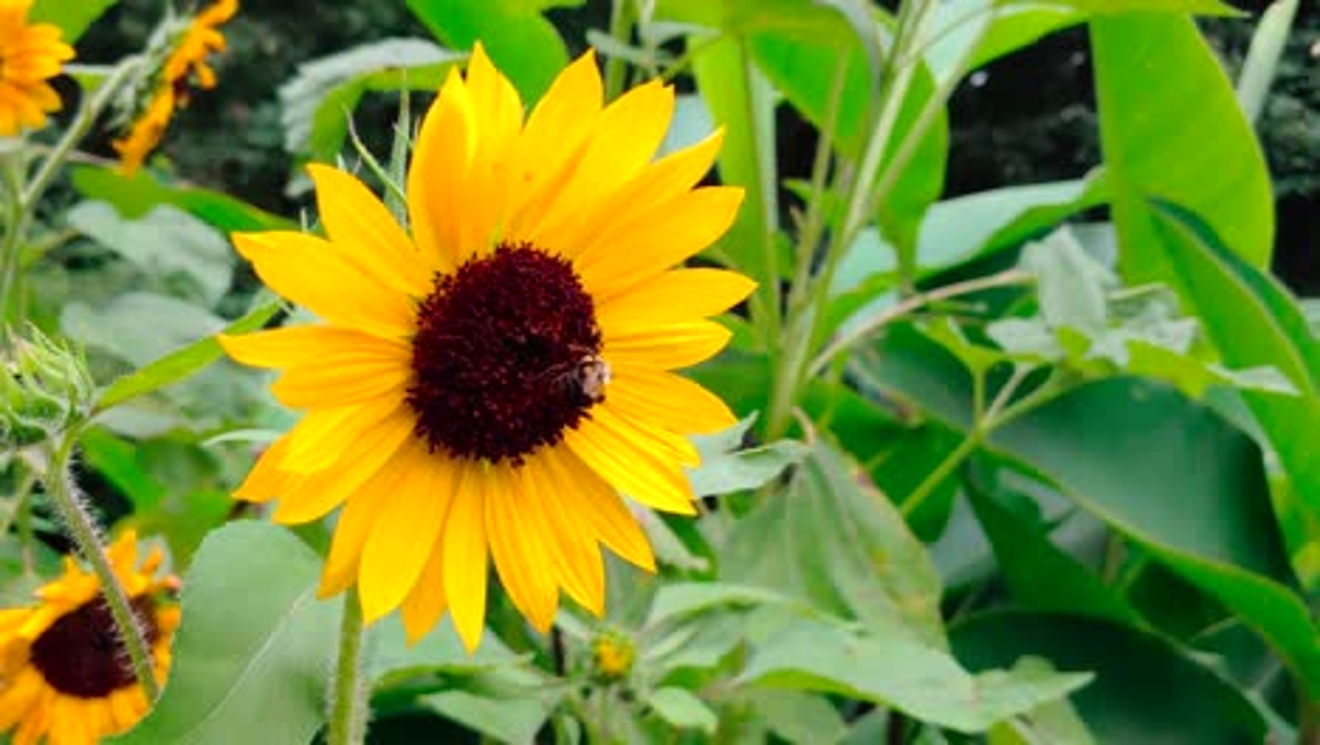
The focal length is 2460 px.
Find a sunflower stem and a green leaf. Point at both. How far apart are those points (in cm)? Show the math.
Sunflower stem: at (97, 560), depth ≈ 49.1 cm
Green leaf: at (903, 675), depth ≈ 64.0 cm
Difference across the image ≈ 18.1 cm
Depth difference = 64.0 - 49.1 = 14.9 cm
Straight-line distance = sqrt(difference across the image^2 + depth difference^2) = sqrt(18.1^2 + 14.9^2) = 23.4 cm
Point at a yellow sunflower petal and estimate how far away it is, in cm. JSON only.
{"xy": [489, 153], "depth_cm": 48.4}
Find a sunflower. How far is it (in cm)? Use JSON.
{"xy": [497, 351], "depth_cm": 51.5}
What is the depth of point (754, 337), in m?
0.840
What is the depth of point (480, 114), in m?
0.482
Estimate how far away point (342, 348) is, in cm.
47.5
